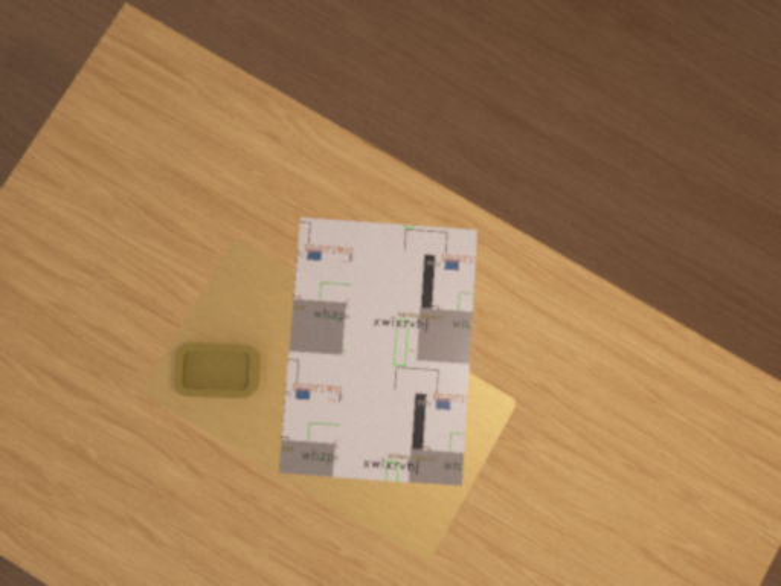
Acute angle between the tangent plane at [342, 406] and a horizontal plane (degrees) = 0
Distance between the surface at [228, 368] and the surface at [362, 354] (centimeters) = 15.5
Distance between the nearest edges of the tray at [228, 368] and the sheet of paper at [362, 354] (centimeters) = 3.1
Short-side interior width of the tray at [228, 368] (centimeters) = 4.3
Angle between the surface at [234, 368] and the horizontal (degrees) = 0
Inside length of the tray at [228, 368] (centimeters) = 7.5
